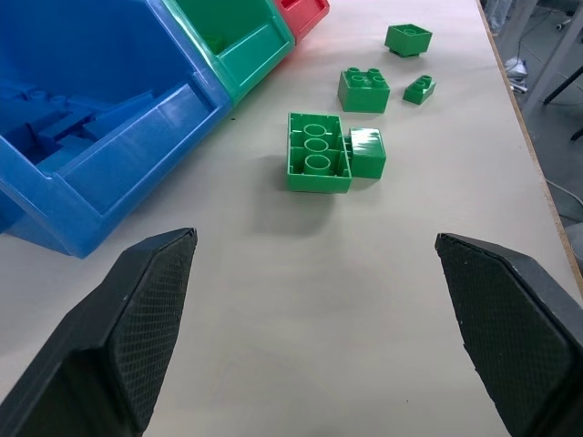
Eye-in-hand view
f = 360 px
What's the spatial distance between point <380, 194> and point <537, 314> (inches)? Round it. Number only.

6

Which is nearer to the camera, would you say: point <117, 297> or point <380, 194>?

point <117, 297>

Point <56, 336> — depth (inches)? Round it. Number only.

2

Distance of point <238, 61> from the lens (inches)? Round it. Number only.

9

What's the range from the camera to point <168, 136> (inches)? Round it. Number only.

7

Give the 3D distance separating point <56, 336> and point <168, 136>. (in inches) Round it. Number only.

5

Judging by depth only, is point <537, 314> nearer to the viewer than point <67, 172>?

Yes

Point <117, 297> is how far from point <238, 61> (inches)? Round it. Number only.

8

